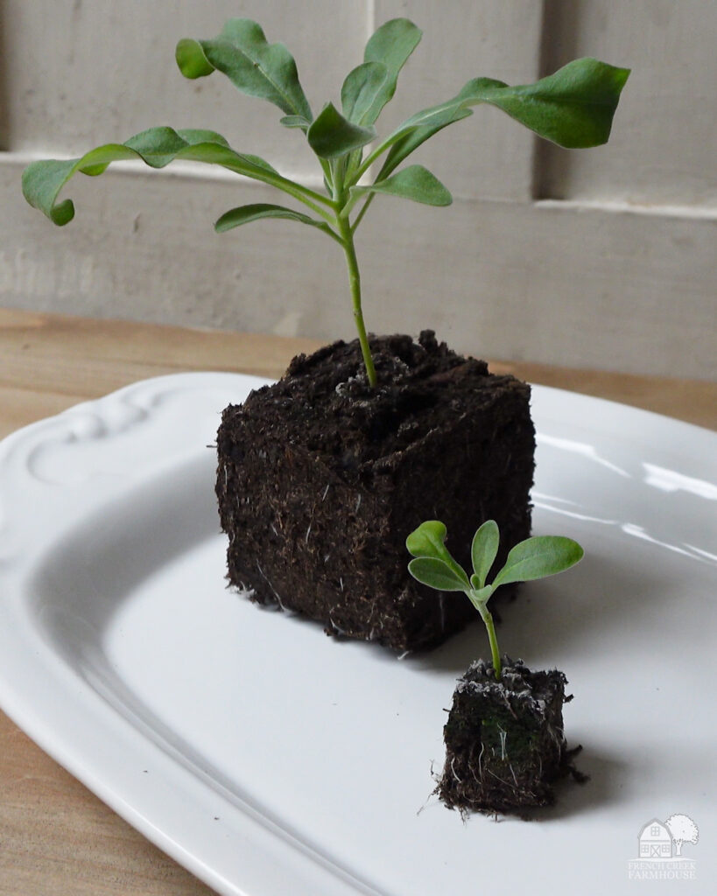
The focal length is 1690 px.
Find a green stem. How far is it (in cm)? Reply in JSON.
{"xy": [355, 295], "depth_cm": 36.9}
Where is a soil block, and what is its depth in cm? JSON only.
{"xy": [370, 484], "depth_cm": 36.1}
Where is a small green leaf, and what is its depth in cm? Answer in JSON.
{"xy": [137, 149], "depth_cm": 34.6}
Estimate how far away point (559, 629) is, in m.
0.39
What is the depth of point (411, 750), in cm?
34.8
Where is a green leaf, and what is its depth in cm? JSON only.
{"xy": [530, 106], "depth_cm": 33.9}
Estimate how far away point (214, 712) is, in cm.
36.0
